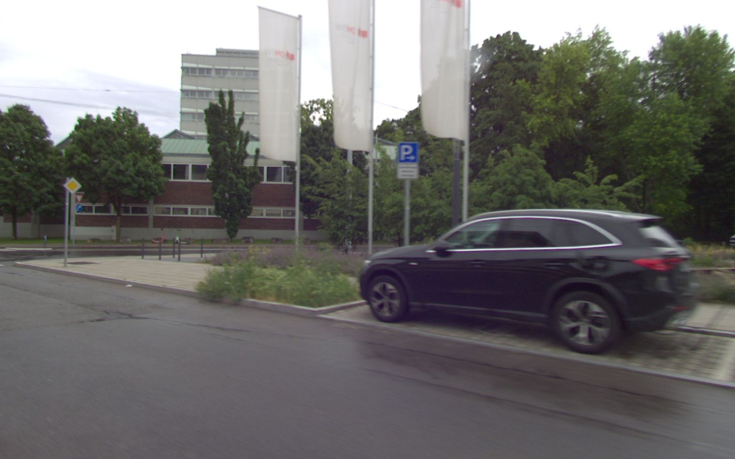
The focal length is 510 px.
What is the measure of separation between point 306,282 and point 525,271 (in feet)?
15.6

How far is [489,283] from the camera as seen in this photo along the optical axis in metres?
6.81

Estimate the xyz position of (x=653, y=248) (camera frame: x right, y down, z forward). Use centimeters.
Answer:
(310, 20, 570)

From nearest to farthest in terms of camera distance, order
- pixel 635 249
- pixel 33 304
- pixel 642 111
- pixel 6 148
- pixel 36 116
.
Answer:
1. pixel 635 249
2. pixel 33 304
3. pixel 642 111
4. pixel 6 148
5. pixel 36 116

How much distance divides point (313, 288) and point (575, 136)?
41997 millimetres

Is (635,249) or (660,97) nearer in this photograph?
(635,249)

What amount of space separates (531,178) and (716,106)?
1207 inches

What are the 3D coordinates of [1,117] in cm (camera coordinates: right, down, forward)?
(-3339, -993, 4528)

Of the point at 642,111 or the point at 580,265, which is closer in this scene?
the point at 580,265

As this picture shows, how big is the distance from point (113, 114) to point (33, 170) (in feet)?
58.9

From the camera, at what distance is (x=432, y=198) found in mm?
25176

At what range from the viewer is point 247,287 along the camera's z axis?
33.3 ft

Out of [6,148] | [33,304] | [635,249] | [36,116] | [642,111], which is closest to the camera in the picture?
[635,249]

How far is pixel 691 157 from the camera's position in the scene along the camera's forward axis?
4118 centimetres

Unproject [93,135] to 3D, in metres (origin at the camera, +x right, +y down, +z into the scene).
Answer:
(-21.79, -7.26, 39.86)

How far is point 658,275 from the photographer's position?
564 centimetres

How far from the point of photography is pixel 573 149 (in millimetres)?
48756

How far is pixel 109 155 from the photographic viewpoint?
4040cm

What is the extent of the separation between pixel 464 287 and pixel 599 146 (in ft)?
150

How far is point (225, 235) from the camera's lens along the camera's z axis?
48842mm

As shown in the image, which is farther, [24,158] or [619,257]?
[24,158]

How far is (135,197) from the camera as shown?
4094 cm

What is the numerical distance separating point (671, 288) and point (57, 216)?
174 ft
